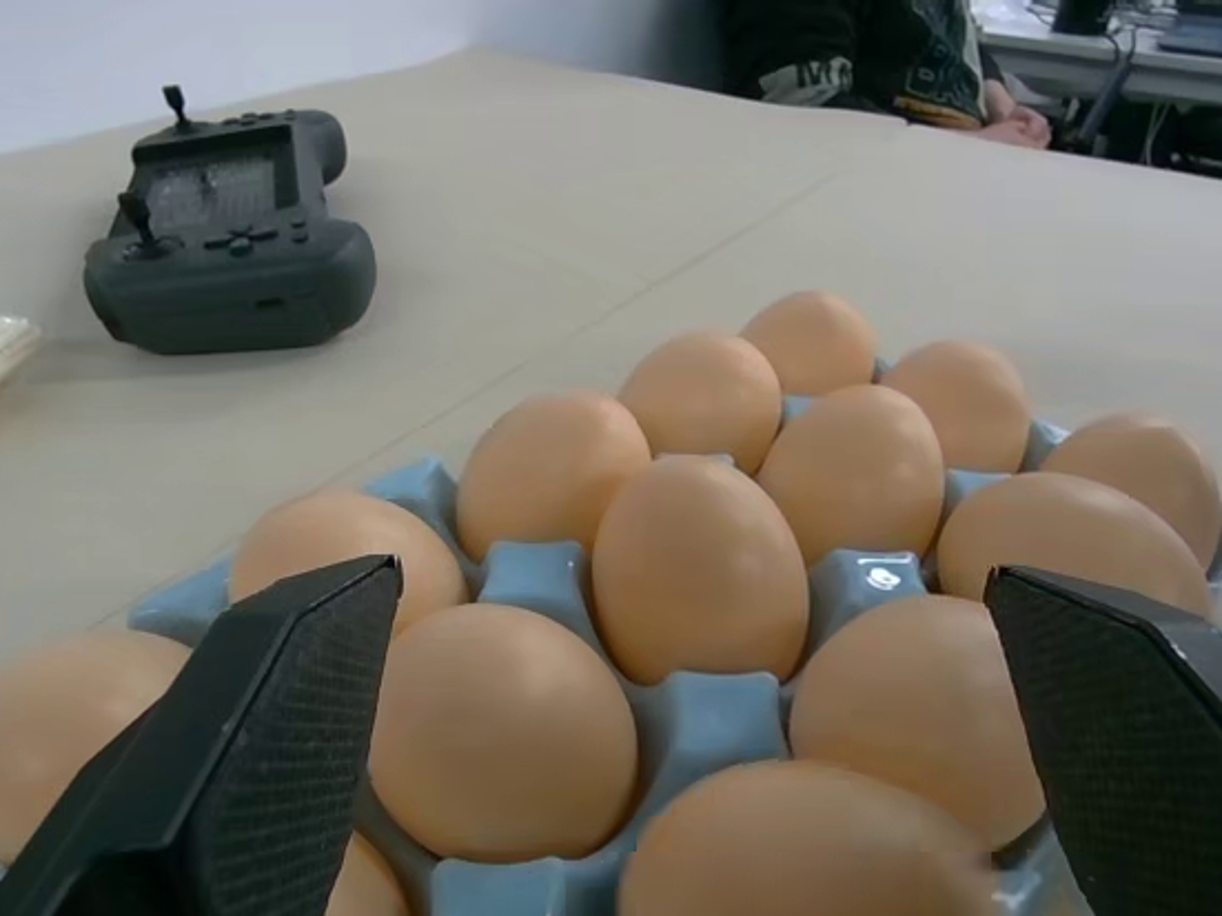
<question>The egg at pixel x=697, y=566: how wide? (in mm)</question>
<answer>38 millimetres.</answer>
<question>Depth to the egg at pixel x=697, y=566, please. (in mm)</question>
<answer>147 millimetres.</answer>
